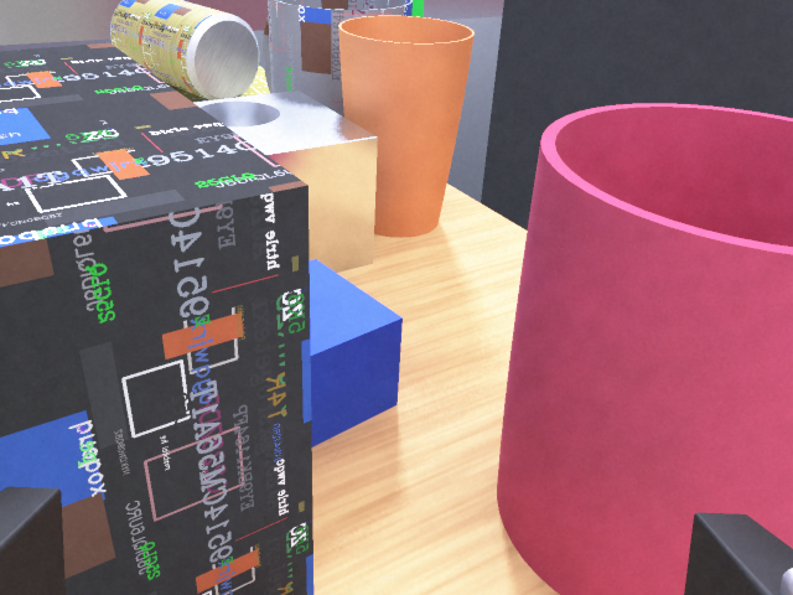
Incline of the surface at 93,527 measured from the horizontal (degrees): 90°
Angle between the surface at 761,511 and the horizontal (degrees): 89°
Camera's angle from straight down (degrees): 59°
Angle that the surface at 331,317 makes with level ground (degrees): 0°
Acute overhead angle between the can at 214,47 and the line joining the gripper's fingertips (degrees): 44°
